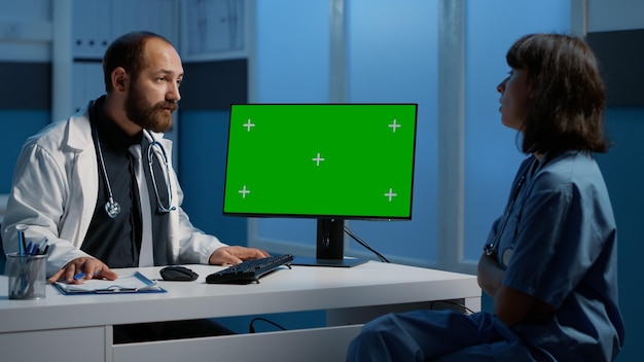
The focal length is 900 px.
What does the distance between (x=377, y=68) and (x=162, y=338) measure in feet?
5.99

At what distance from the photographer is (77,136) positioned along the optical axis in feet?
7.87

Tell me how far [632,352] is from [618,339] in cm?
116

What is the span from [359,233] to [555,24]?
126cm

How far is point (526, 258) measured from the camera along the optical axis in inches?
64.2

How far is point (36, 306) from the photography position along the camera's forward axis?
1.66 m

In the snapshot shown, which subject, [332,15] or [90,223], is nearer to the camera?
[90,223]

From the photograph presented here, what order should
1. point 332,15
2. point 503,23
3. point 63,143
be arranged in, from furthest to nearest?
point 332,15
point 503,23
point 63,143

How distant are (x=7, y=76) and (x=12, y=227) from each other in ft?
7.39

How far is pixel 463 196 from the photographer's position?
131 inches

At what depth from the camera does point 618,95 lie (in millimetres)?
2762

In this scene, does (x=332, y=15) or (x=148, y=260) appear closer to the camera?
(x=148, y=260)

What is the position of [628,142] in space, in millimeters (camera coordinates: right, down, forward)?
(932, -118, 2748)

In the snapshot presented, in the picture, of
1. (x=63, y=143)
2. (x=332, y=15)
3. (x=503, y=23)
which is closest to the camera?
(x=63, y=143)

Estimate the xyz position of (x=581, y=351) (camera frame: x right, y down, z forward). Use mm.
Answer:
(469, 307, 1629)

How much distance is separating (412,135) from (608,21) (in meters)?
0.84

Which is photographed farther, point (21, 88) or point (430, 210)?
point (21, 88)

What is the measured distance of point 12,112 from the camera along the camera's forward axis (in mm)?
4316

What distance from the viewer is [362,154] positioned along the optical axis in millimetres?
2449

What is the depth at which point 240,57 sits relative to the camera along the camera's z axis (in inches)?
174

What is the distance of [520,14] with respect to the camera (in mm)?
3113

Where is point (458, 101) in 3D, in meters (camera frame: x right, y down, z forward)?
(0.50, -0.29, 3.30)

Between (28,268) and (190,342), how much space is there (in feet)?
1.15
